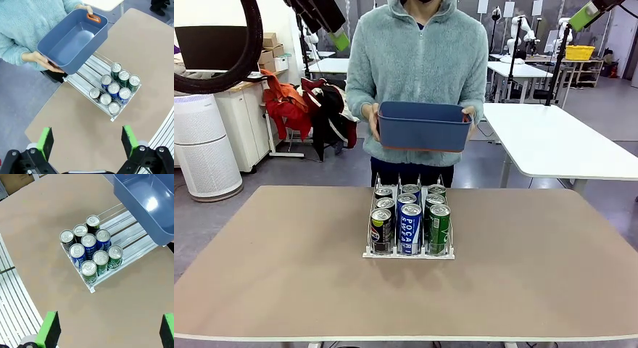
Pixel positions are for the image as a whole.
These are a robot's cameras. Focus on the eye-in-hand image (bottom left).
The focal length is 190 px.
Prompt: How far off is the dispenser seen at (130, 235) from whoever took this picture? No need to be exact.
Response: Roughly 79 cm.

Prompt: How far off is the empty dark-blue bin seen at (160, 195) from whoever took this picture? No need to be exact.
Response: Roughly 59 cm.

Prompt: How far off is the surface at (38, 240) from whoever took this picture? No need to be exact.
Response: Roughly 82 cm.

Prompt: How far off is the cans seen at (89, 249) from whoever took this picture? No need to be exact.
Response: Roughly 64 cm.

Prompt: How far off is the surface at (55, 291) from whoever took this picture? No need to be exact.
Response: Roughly 74 cm.

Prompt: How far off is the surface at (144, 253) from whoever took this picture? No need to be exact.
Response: Roughly 76 cm.

